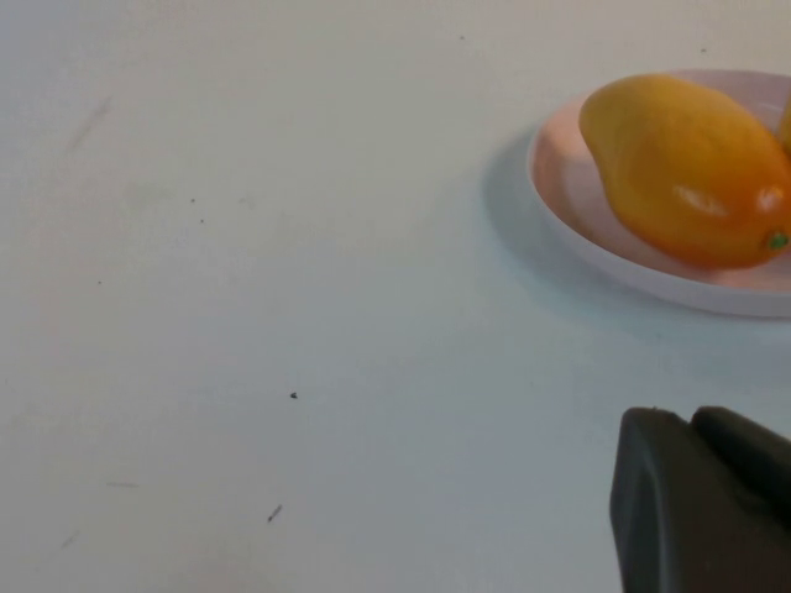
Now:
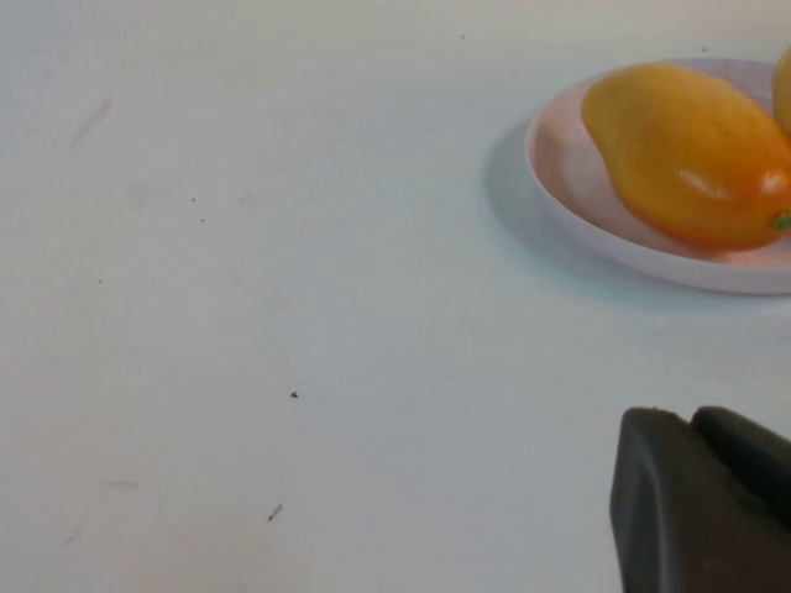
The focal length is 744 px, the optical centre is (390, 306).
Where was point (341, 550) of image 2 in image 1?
[337, 552]
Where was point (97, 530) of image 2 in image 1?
[94, 529]
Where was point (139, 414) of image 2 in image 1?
[137, 414]
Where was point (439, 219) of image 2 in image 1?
[437, 227]
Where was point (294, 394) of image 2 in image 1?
[293, 395]
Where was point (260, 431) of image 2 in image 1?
[257, 434]
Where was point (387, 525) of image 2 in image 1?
[382, 529]
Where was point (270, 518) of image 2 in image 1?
[269, 519]
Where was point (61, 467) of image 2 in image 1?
[58, 466]
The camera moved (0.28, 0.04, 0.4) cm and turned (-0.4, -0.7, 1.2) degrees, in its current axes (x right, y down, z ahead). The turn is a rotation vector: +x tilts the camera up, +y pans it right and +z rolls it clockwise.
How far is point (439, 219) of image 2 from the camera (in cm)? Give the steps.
In image 1: (437, 227)
Lens distortion: small
Corrected for the turn = (437, 227) rotated by (0.4, 0.7, -1.2) degrees = (444, 221)
Disparity in x = 444 - 439 = 5 px, too small to triangulate
Depth ≈ 37.8 cm
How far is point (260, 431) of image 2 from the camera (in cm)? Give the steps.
In image 1: (257, 434)
Lens distortion: small
Corrected for the turn = (257, 434) rotated by (0.4, 0.7, -1.2) degrees = (269, 431)
Disparity in x = 269 - 260 = 9 px, too small to triangulate
Depth ≈ 28.8 cm
